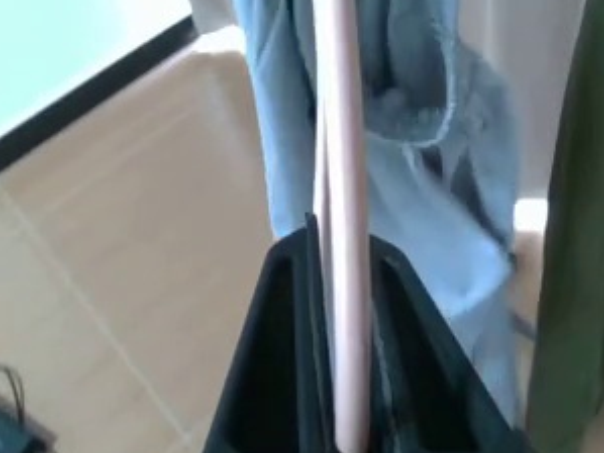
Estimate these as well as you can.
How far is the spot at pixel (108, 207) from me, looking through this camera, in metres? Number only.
1.68
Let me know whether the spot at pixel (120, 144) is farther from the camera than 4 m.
nope
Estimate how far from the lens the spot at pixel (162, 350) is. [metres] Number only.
1.36
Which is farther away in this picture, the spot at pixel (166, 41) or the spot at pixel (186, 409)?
spot at pixel (166, 41)
